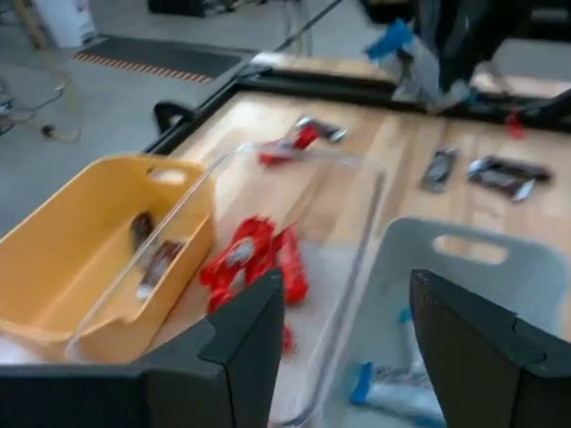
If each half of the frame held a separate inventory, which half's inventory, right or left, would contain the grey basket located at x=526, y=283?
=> right
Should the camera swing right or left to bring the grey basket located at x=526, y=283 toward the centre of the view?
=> right
